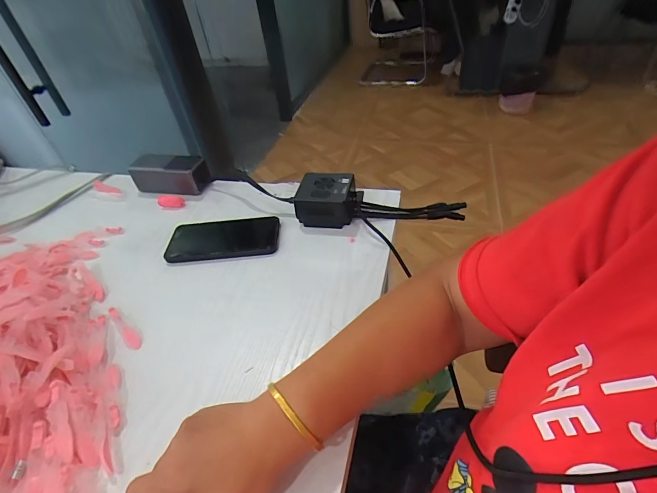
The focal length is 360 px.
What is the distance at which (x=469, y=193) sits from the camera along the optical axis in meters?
1.56

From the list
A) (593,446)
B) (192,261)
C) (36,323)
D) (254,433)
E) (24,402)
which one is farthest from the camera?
(192,261)

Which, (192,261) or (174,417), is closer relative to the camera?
(174,417)

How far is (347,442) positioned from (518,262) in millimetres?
204

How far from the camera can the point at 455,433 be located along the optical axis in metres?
0.41

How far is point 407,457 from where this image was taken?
41.9 centimetres

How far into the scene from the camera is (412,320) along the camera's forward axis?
31.0 centimetres

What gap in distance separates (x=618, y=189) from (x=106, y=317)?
0.51 metres

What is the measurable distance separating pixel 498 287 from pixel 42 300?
0.50m

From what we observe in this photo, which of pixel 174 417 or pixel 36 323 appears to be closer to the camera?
pixel 174 417

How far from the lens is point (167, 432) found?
0.33 meters

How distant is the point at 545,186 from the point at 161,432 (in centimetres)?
181.1

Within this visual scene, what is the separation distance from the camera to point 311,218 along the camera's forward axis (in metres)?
0.52

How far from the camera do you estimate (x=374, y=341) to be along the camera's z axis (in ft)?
1.01

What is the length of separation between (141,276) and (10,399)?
199mm

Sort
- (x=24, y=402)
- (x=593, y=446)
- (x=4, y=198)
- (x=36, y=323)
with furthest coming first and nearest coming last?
(x=4, y=198) > (x=36, y=323) > (x=24, y=402) > (x=593, y=446)

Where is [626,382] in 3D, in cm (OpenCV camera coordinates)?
(15.1, 6.9, 18.3)

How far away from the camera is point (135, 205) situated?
0.64 meters

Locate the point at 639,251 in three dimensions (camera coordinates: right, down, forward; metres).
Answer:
(0.164, 0.003, 0.190)

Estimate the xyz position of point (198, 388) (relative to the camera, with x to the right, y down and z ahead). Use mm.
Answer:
(-131, 143, 365)

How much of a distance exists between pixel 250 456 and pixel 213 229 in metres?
0.36

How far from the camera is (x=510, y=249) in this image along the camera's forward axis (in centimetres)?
26.8
